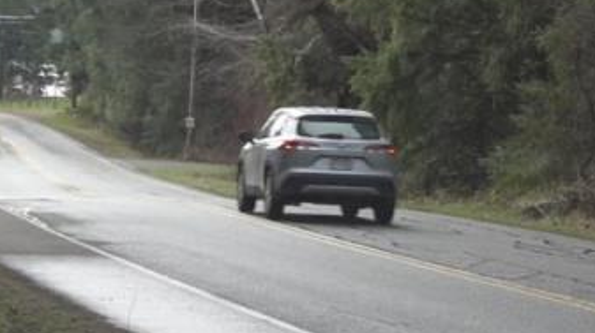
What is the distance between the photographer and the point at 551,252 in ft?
65.2

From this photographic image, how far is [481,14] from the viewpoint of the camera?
122ft

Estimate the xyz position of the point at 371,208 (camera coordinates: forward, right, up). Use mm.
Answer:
(25816, 1258, -718)

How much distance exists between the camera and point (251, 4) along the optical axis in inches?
2465

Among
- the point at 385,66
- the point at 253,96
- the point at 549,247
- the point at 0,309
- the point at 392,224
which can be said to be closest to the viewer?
the point at 0,309

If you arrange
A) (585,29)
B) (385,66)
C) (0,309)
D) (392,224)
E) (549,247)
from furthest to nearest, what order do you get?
(385,66) → (585,29) → (392,224) → (549,247) → (0,309)

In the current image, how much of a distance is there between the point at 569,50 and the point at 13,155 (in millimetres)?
31632

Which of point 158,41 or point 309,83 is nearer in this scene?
point 309,83

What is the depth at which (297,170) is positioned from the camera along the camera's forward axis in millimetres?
23620

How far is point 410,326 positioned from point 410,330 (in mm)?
197

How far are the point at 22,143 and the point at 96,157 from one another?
6.59m

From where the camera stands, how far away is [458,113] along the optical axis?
1521 inches

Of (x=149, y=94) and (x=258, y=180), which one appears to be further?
(x=149, y=94)

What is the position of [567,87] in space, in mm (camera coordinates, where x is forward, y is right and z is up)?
(31079, 5502, 1624)

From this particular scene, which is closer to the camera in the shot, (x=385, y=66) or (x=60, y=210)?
(x=60, y=210)

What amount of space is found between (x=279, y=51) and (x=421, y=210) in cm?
1686

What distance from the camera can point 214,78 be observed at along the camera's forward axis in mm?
67120

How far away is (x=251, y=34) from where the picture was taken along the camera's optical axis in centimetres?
6209

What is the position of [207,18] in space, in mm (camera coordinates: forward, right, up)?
(65586, -3917, 6459)

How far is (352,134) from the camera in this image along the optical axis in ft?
78.9

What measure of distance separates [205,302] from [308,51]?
32679mm

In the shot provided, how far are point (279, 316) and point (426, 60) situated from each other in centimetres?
2554

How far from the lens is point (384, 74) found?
3853cm
